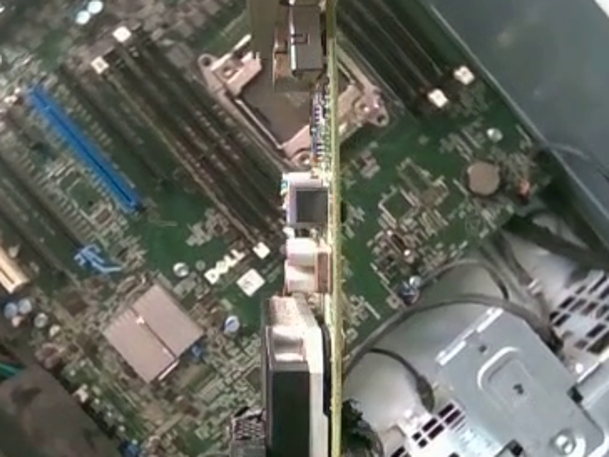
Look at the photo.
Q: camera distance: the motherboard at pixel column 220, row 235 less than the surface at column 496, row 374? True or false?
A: false
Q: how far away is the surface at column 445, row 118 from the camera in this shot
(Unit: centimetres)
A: 40.2 cm
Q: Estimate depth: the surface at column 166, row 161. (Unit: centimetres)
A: 38.7 cm
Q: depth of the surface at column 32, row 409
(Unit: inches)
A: 12.4 in
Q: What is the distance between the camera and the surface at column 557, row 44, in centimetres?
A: 31.5 cm
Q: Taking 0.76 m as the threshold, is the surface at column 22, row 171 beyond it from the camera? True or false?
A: false
